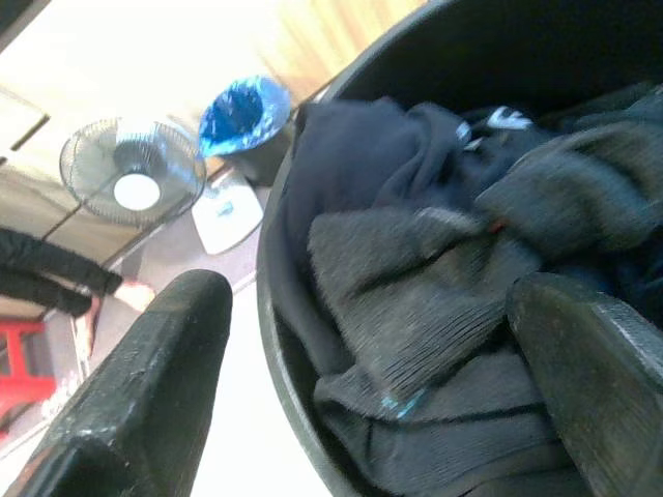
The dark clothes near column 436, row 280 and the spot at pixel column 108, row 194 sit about 1059 mm from each other.
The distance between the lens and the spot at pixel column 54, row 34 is 857 mm.
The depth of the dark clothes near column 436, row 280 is 139 mm.
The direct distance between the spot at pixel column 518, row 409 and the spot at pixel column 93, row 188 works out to 1114 mm.
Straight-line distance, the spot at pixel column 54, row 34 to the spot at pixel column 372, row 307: 1024 mm.
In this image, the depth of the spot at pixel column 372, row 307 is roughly 145 mm.
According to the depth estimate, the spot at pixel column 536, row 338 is 93 mm from the camera.
